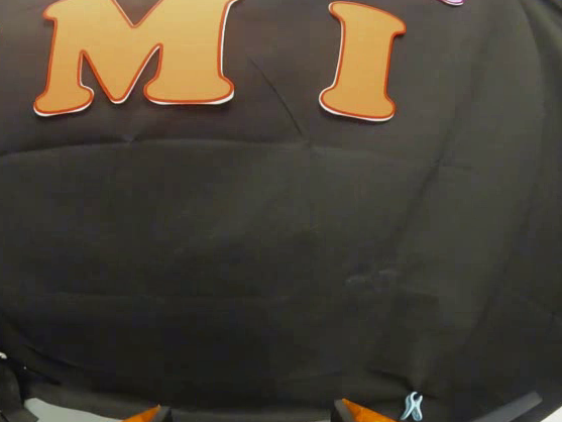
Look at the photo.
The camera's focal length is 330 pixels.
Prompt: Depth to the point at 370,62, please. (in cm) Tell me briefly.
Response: It's about 61.0cm away.

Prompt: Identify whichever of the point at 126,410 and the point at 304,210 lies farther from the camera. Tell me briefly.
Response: That's the point at 126,410.

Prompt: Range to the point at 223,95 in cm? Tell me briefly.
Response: About 57.7cm.

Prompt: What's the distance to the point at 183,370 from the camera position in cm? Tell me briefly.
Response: About 76.6cm from the camera.

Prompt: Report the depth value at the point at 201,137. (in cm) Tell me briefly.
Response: It's about 59.4cm away.

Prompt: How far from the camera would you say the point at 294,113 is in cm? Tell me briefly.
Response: The depth is 62.0cm.

